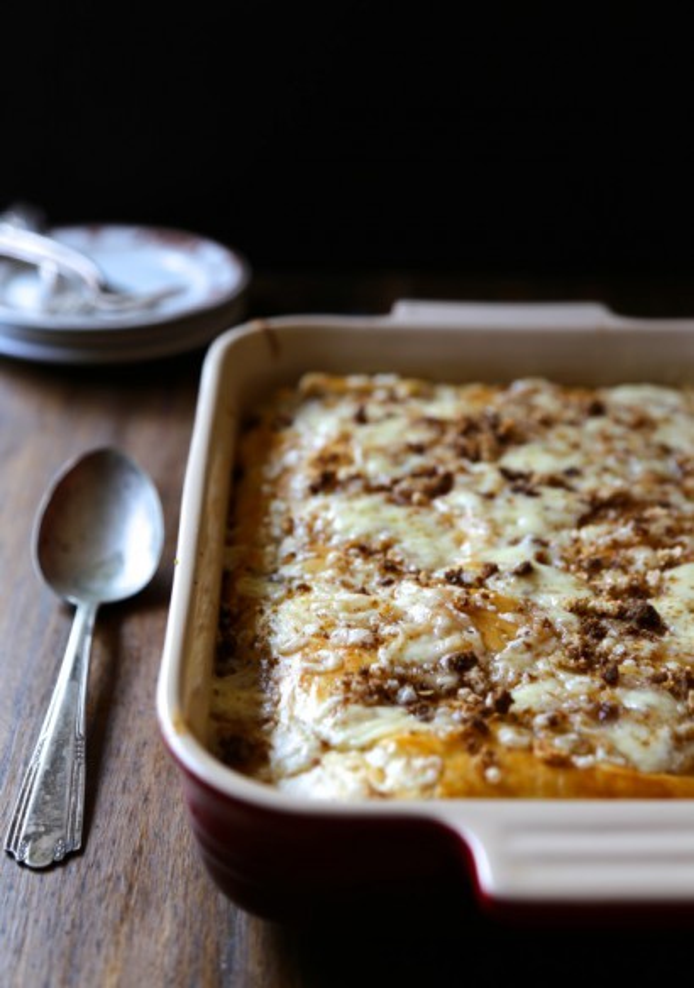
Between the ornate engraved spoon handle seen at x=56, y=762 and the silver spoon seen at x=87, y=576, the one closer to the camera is the ornate engraved spoon handle.
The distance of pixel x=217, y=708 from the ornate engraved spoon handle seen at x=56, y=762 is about 62 mm.
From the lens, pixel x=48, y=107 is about 901 mm away.
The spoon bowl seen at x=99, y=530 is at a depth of 641 mm.
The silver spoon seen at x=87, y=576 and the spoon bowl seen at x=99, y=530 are 25 mm apart.
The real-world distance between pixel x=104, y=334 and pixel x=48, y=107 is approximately 202 mm.
